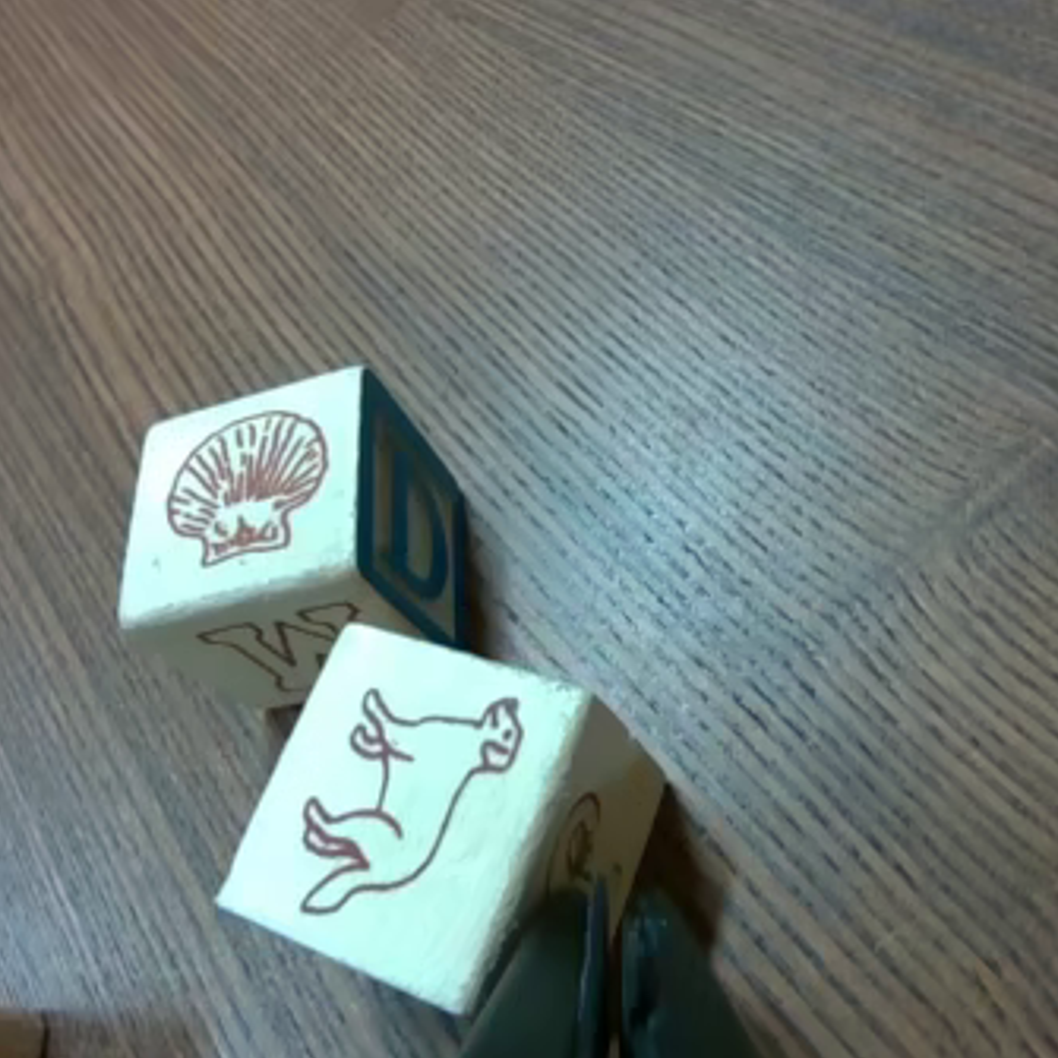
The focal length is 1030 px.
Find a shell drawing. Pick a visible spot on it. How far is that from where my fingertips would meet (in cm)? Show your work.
Where the fingertips would meet: pixel (609, 939), depth: about 9.5 cm
Shell drawing: pixel (254, 472), depth: about 11.9 cm
Ahead = object depth - fingertip depth = 11.9 - 9.5 = 2.4 cm
Right of the fingertips: about -4.1 cm
Down from the fingertips: about -4.5 cm
Straight-line distance = sqrt(ahead^2 + right^2 + down^2) = sqrt(2.4^2 + (-4.1)^2 + (-4.5)^2) = 6.5 cm
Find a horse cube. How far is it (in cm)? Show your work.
Location: (465, 791)
Edges: (383, 981), (523, 673)
Apparent size = sqrt((523 - 383)^2 + (981 - 673)^2) = 338 px
Physical size: about 2.9 cm
Depth = focal length * physical size / apparent size = 1030 * 2.9 / 338 = 8.8 cm
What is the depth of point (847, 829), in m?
0.112
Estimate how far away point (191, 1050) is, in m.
0.122
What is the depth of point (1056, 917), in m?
0.102
